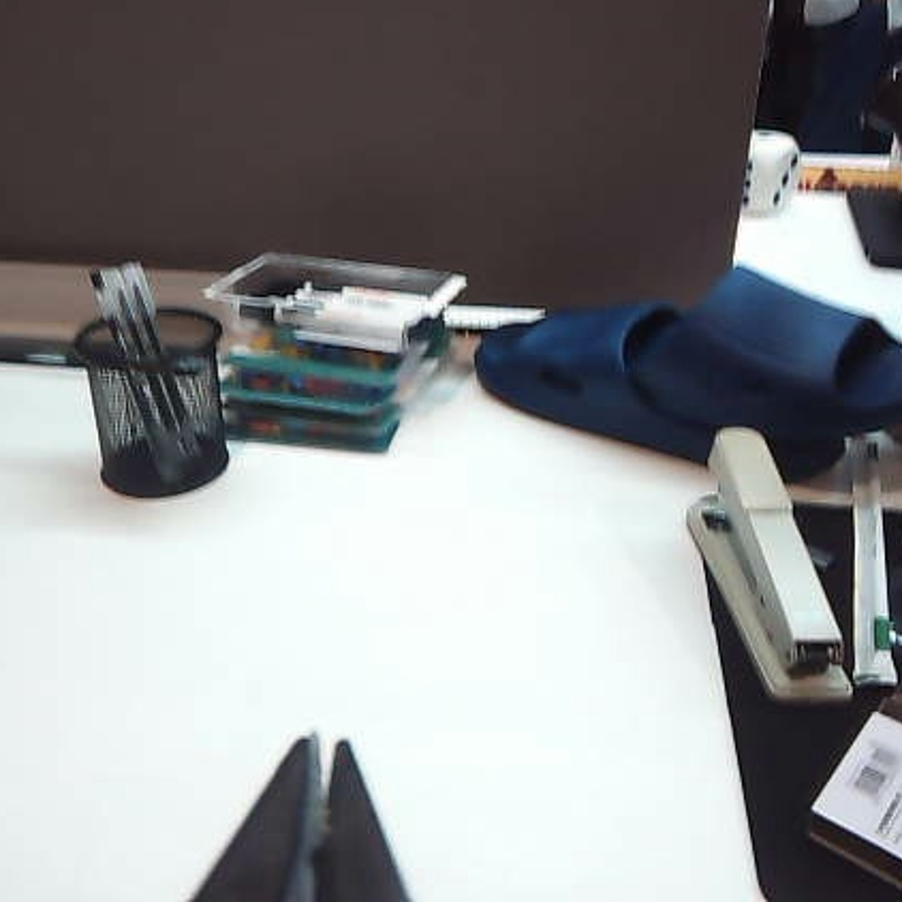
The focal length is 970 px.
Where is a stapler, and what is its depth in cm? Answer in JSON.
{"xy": [744, 529], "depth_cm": 49.9}
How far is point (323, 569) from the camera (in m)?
0.547
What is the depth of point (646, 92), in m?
0.742
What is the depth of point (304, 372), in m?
0.689
